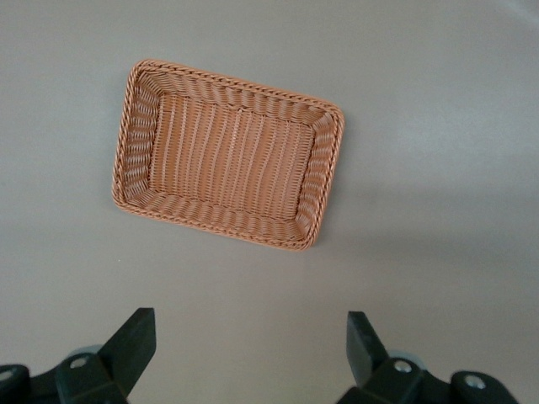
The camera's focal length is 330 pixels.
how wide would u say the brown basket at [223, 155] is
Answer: Somewhere near 9.6 inches.
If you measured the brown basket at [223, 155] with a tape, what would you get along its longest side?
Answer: It measures roughly 13.5 inches.
